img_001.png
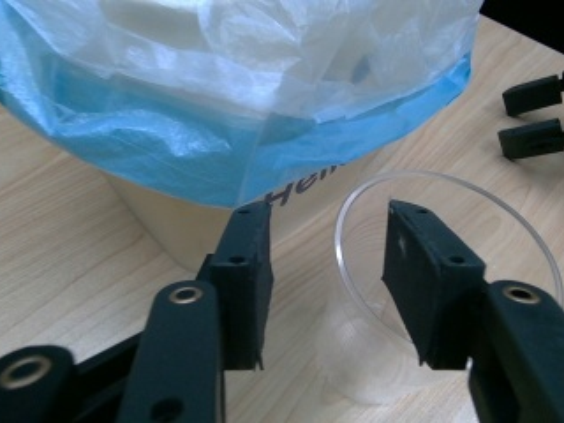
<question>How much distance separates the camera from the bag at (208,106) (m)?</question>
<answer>0.090m</answer>
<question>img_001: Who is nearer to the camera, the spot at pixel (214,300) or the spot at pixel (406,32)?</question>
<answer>The spot at pixel (214,300)</answer>
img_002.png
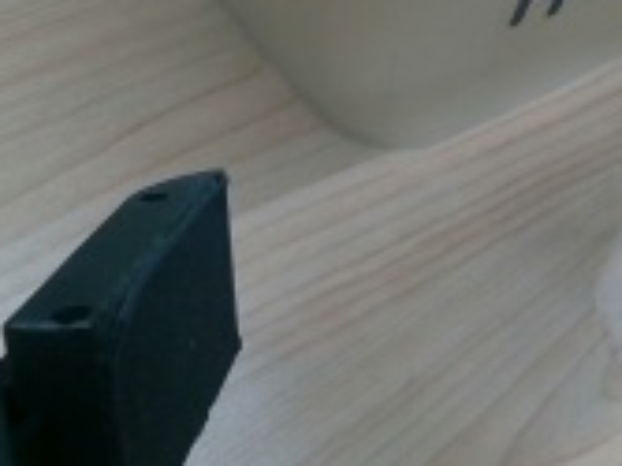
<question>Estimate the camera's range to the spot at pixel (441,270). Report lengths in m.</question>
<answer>0.198m</answer>
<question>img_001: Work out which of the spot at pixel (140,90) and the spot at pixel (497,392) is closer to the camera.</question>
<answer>The spot at pixel (497,392)</answer>
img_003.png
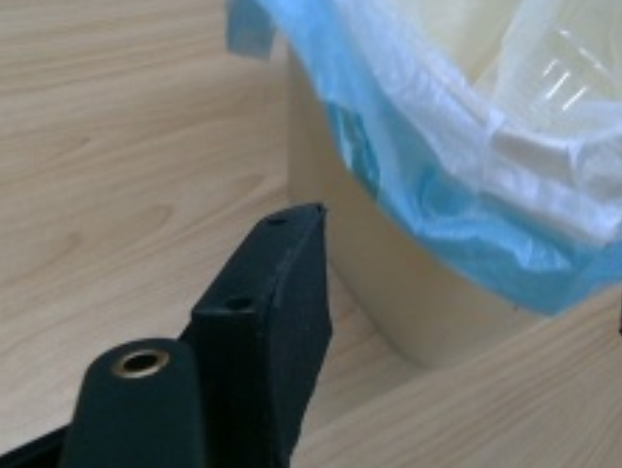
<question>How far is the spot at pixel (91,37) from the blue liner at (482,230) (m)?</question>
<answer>0.314m</answer>
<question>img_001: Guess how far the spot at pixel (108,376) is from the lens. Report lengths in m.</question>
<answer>0.064m</answer>
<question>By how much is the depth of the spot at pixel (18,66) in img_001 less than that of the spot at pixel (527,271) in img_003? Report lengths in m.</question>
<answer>0.064m</answer>
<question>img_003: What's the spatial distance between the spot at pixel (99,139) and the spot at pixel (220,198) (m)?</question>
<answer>0.073m</answer>
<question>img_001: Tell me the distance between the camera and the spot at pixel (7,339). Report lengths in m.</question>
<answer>0.175m</answer>
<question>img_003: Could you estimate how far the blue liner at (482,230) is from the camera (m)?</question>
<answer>0.162m</answer>
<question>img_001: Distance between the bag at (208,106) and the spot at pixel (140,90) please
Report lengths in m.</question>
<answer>0.018m</answer>
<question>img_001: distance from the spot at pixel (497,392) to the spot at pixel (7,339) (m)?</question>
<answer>0.198m</answer>
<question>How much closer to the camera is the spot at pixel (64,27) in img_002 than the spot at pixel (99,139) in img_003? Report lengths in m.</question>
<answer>0.102m</answer>
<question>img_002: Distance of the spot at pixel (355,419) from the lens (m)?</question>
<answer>0.177m</answer>
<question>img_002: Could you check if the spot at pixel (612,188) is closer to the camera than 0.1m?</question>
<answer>No</answer>
